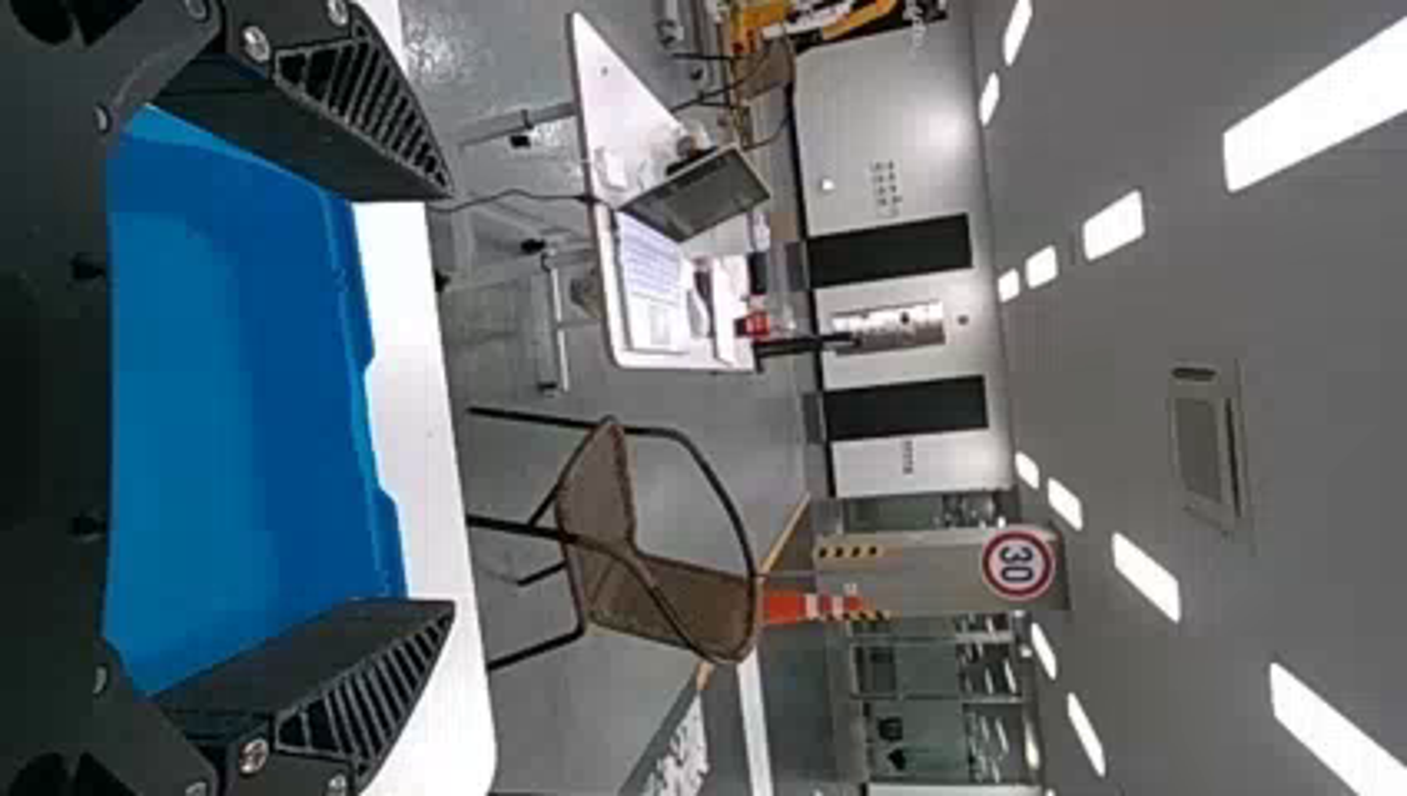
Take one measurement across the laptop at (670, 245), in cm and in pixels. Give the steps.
True size: about 33.7 cm
Opposite edges: (627, 325), (722, 150)
Size in pixels = sqrt((722 - 627)^2 + (325 - 150)^2) = 199 px
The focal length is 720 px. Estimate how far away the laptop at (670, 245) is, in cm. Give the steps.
Distance = focal length * true size / size in pixels = 720 * 33.7 / 199 = 121.9 cm
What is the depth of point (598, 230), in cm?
117.2
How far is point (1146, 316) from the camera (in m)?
4.597
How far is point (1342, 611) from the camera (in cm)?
285.1
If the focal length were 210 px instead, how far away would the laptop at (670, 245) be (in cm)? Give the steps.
Distance = focal length * true size / size in pixels = 210 * 33.7 / 199 = 35.6 cm
